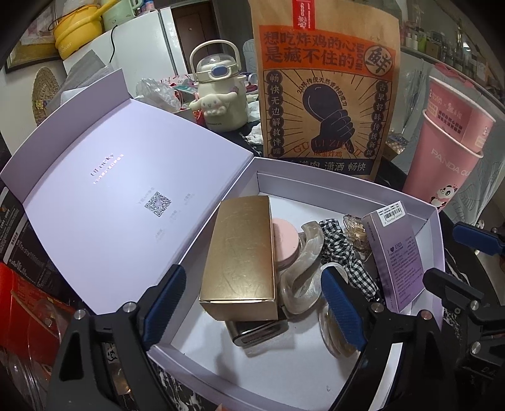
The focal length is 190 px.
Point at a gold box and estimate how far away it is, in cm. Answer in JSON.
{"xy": [237, 290], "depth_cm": 10.3}
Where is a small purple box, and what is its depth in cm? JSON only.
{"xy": [388, 227], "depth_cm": 13.0}
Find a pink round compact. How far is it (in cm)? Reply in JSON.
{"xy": [286, 242], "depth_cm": 17.9}
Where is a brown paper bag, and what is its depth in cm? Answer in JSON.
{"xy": [328, 57], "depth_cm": 12.2}
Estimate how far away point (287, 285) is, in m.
0.132
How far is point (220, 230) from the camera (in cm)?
14.3
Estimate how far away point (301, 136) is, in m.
0.192
